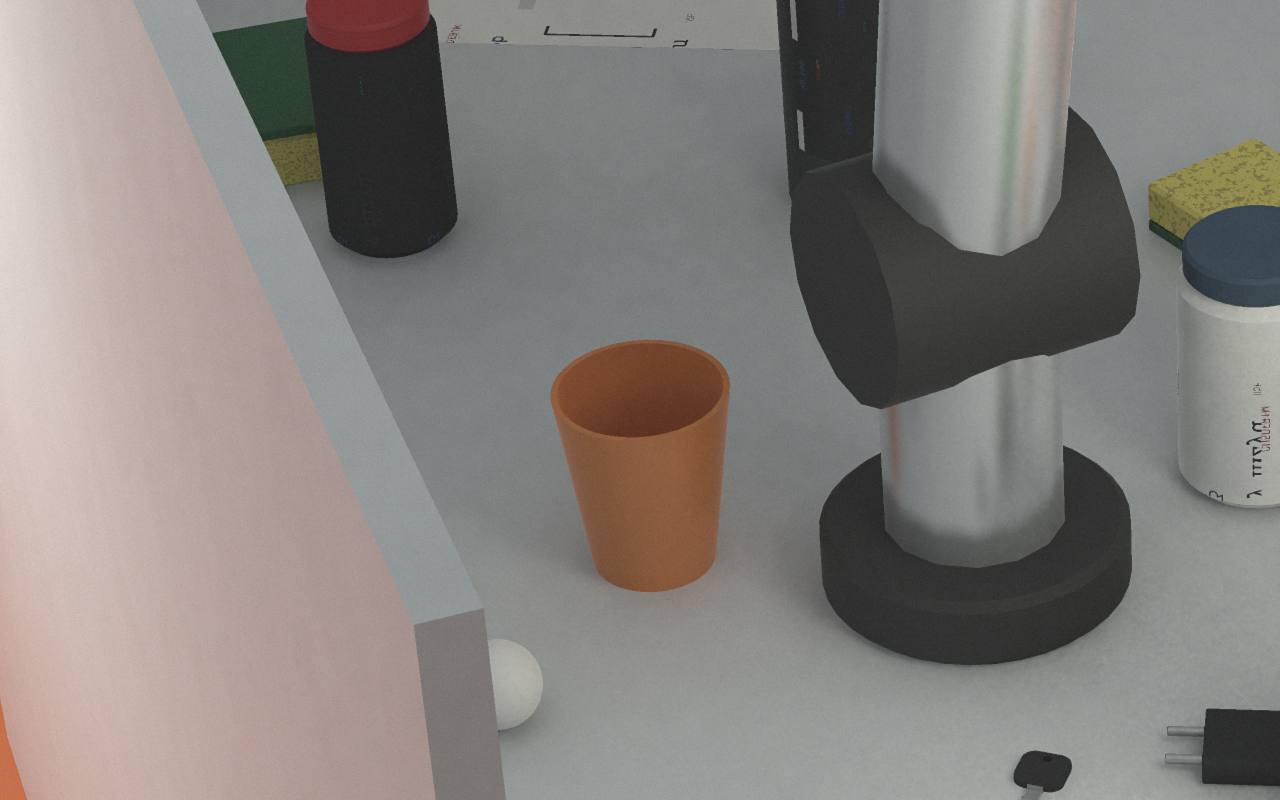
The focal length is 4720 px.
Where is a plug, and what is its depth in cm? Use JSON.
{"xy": [1235, 747], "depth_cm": 200.7}
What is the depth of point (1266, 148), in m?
2.378
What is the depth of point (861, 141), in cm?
236.3
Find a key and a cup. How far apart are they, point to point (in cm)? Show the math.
Key: at (1041, 773), depth ≈ 201.9 cm
Cup: at (646, 458), depth ≈ 209.8 cm
Gap across the image ≈ 21.5 cm
Depth gap = 209.8 - 201.9 = 7.9 cm
Straight-line distance = √(gap across the image² + depth gap²) = √(21.5² + 7.9²) = 22.9 cm
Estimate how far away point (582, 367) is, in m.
2.149
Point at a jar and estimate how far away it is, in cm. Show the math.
Position in the image: (381, 124)
Edge pixels: (317, 132), (446, 118)
Span in the image = √((446 - 317)² + (132 - 118)²) = 130 px
Real span ≈ 6.5 cm
Depth = focal length × real span / span in the image = 4720 × 6.5 / 130 = 236.0 cm
